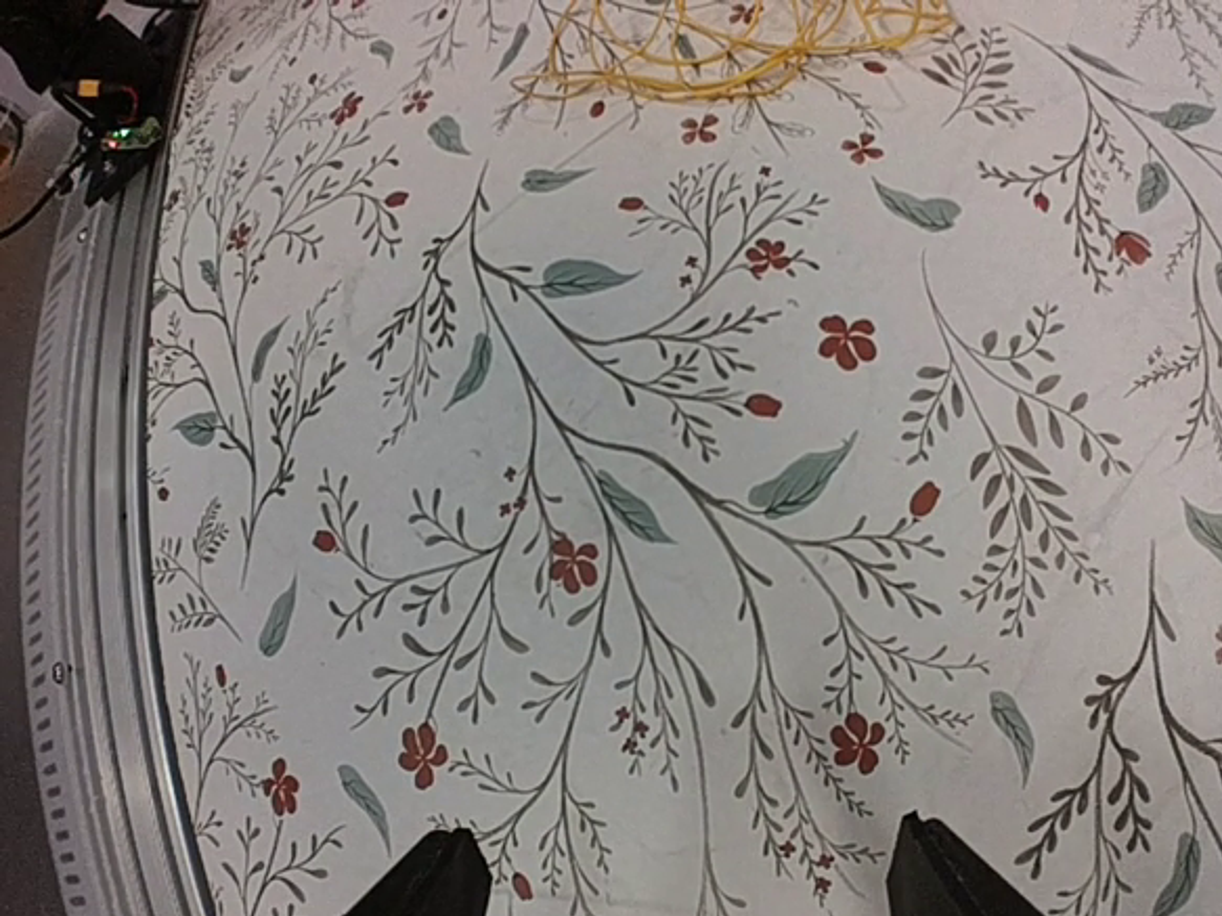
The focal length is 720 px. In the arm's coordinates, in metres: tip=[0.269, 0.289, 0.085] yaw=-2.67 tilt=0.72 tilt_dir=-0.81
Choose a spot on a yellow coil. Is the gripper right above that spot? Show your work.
Yellow coil: at (686, 57)
Spot straight below the gripper: (759, 783)
Offset right in the picture ≈ -0.012 m
Offset up in the picture ≈ 0.239 m
Picture right, in the arm's axes = (cos(yaw), sin(yaw)) = (cos(-2.67), sin(-2.67)) = (-0.891, -0.454)
Picture up, in the arm's axes = (-sin(yaw), cos(yaw)) = (0.454, -0.891)
Move = offset right × picture right + offset up × picture up = -0.012 × (-0.891, -0.454) + 0.239 × (0.454, -0.891) = (0.119, -0.208) m
Target = tip + move = (0.269, 0.289) + (0.119, -0.208) = (0.388, 0.081) m
Distance to move = √(0.119² + (-0.208)²) = 0.240 m
Lined up (within 0.02 m)? 0.240 ≥ 0.02, so no
